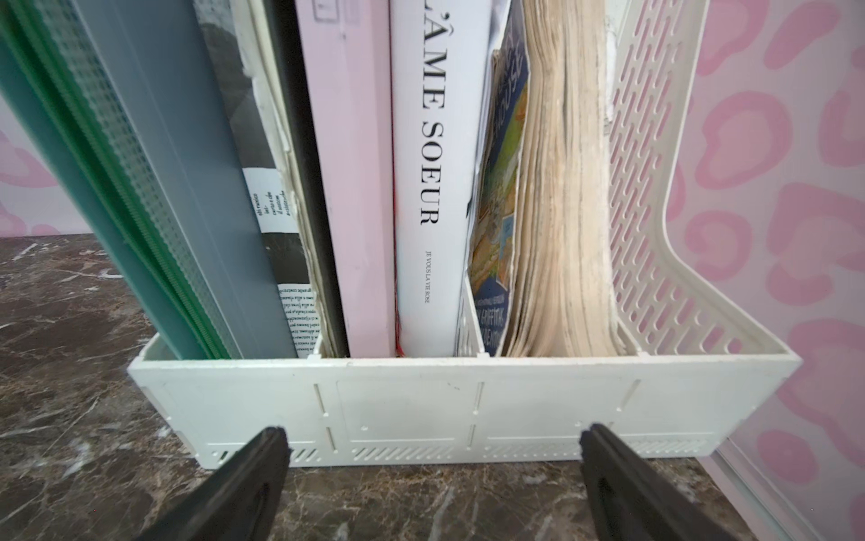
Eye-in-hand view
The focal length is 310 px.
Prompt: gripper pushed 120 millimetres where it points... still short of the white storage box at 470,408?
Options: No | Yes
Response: No

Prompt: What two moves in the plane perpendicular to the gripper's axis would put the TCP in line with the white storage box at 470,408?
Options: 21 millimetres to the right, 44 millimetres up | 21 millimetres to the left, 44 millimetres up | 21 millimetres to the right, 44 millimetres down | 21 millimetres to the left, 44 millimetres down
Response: 21 millimetres to the right, 44 millimetres down

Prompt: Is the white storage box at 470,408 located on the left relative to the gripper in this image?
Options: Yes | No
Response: No

